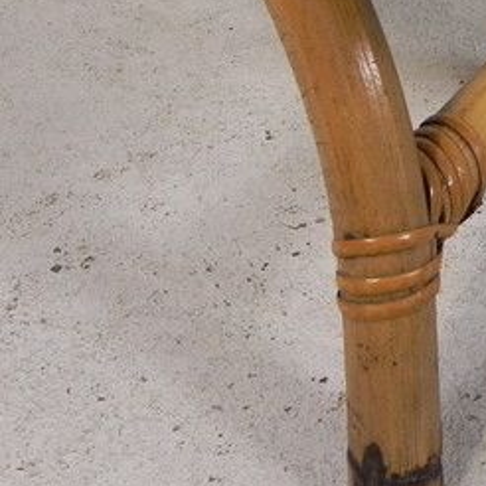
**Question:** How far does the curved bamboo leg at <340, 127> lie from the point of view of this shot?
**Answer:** 1.044 meters

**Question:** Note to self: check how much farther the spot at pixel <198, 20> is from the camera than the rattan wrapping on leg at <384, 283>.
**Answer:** 0.439 meters

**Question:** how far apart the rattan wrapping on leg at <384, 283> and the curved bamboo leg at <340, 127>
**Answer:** 0.081 meters

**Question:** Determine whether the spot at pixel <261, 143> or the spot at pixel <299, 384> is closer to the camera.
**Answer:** The spot at pixel <299, 384>

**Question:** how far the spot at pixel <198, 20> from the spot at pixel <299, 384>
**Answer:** 0.392 meters

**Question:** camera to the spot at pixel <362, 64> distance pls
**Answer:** 1.042 meters

